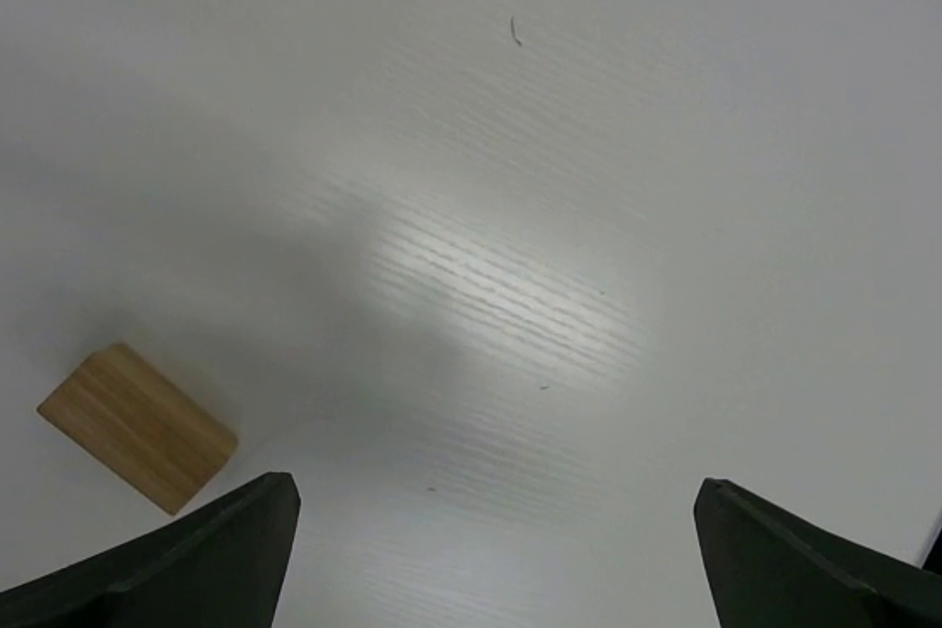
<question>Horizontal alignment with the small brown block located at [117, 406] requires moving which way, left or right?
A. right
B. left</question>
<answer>B</answer>
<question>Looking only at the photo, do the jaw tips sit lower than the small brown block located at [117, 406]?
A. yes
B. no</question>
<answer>A</answer>
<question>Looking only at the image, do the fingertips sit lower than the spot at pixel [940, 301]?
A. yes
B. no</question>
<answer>A</answer>
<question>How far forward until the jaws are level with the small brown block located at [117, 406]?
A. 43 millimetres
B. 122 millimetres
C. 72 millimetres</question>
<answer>C</answer>
